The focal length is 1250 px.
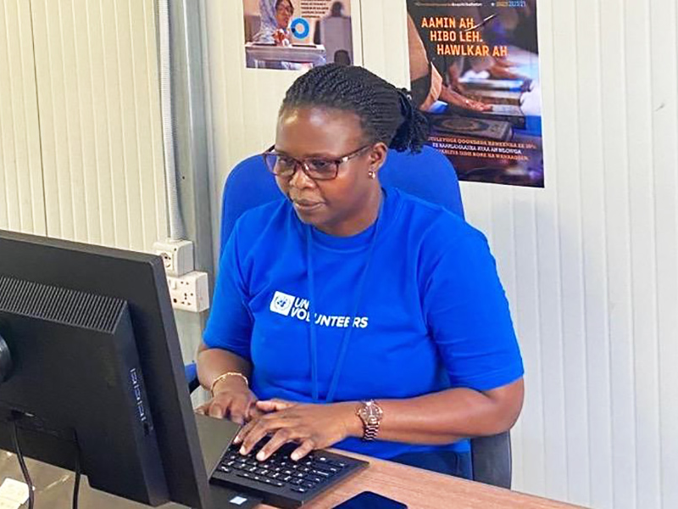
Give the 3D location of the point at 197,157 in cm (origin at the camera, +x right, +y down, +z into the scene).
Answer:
(-33, -22, 289)

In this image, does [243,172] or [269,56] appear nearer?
[243,172]

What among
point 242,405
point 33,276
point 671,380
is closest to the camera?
point 33,276

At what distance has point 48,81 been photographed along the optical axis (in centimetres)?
312

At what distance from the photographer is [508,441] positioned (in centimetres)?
198

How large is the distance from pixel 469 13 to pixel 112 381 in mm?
1353

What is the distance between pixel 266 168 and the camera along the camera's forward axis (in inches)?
86.8

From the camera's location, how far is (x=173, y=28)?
2835 millimetres

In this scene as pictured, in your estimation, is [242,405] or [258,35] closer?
[242,405]

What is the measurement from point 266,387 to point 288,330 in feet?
0.42

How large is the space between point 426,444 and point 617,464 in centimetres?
68

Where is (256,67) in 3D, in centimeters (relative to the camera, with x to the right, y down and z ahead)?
(-18, -41, 277)

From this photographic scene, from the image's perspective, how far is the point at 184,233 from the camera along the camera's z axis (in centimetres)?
296

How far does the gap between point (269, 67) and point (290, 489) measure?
134 centimetres

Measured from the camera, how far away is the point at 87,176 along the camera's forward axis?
123 inches

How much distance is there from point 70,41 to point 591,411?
153 centimetres

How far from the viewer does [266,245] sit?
6.83 feet

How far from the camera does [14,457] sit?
1710 mm

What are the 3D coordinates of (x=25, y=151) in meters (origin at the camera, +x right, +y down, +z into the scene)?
(-0.81, -0.27, 3.23)

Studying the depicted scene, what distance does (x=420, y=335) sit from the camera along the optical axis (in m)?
1.97

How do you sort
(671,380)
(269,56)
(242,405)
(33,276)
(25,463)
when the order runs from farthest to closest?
(269,56), (671,380), (242,405), (25,463), (33,276)

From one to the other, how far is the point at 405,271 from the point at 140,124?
1.22m

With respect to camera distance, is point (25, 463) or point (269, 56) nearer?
point (25, 463)
